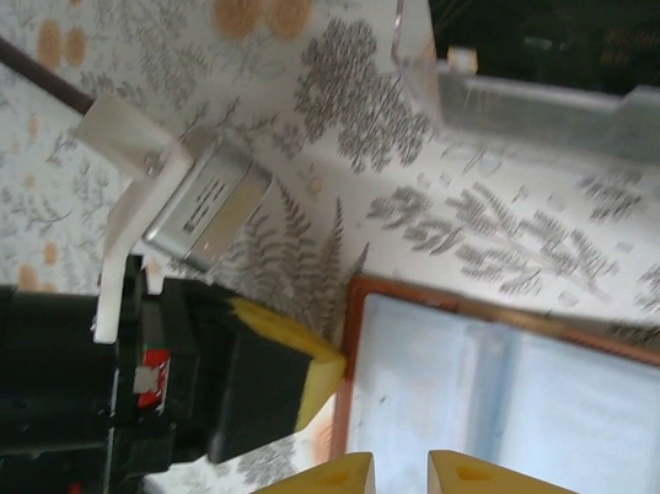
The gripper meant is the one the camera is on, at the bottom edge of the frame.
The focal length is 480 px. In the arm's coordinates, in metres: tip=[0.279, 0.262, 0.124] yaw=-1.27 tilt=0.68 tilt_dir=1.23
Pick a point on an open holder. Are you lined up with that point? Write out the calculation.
Open holder: at (527, 414)
Where the gripper would land, going straight down: (550, 368)
Error right in the picture ≈ -0.009 m
Error up in the picture ≈ -0.019 m
Picture right, in the arm's axes = (cos(yaw), sin(yaw)) = (cos(-1.27), sin(-1.27)) = (0.296, -0.955)
Picture up, in the arm's axes = (-sin(yaw), cos(yaw)) = (0.955, 0.296)
Move = error right · picture right + error up · picture up = -0.009 · (0.296, -0.955) + (-0.019) · (0.955, 0.296) = (-0.021, 0.003) m
New position = tip + move = (0.279, 0.262) + (-0.021, 0.003) = (0.258, 0.265) m
Length of the move = √((-0.021)² + 0.003²) = 0.021 m
Lined up (within 0.02 m)? 0.021 ≥ 0.02, so no
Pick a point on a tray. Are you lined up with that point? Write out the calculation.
Tray: at (577, 112)
Where the gripper would land, going straight down: (550, 368)
Error right in the picture ≈ 0.016 m
Error up in the picture ≈ 0.085 m
Picture right, in the arm's axes = (cos(yaw), sin(yaw)) = (cos(-1.27), sin(-1.27)) = (0.296, -0.955)
Picture up, in the arm's axes = (-sin(yaw), cos(yaw)) = (0.955, 0.296)
Move = error right · picture right + error up · picture up = 0.016 · (0.296, -0.955) + 0.085 · (0.955, 0.296) = (0.086, 0.010) m
New position = tip + move = (0.279, 0.262) + (0.086, 0.010) = (0.365, 0.272) m
Length of the move = √(0.086² + 0.010²) = 0.087 m
Lined up (within 0.02 m)? 0.087 ≥ 0.02, so no
